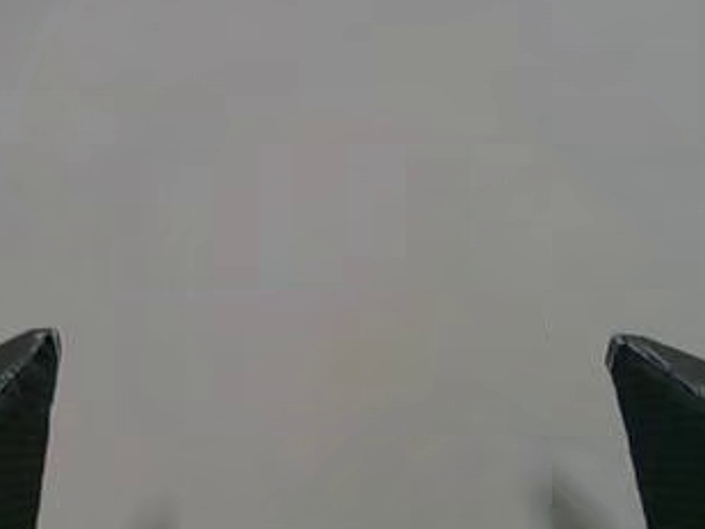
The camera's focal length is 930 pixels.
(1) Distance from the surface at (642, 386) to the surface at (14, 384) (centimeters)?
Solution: It's about 6.8 cm.
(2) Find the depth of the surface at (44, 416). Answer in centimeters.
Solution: It's about 10.4 cm away.
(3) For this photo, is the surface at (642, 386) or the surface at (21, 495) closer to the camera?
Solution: Closer: the surface at (21, 495)
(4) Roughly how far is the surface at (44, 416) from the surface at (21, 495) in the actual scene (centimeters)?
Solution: Straight line: 2.0 cm.
